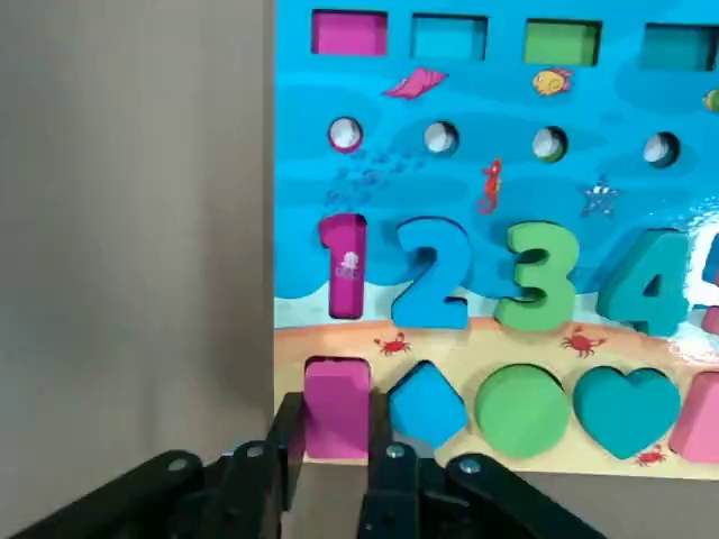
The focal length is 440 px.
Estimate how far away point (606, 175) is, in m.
0.161
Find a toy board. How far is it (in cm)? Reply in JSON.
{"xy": [498, 188], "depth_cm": 16.2}
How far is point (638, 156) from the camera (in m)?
0.160
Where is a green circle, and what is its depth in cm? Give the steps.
Pixel: (522, 409)
Endpoints: (501, 368), (543, 452)
Span in pixels = sqrt((543 - 501)^2 + (452 - 368)^2) = 94 px
Real span: about 3.8 cm
Depth = focal length * real span / span in pixels = 440 * 3.8 / 94 = 17.8 cm
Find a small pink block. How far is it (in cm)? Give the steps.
Pixel: (694, 437)
Endpoints: (694, 377), (694, 462)
Span in pixels = 462 - 377 = 85 px
Real span: about 3.5 cm
Depth = focal length * real span / span in pixels = 440 * 3.5 / 85 = 18.1 cm
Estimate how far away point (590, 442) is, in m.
0.178
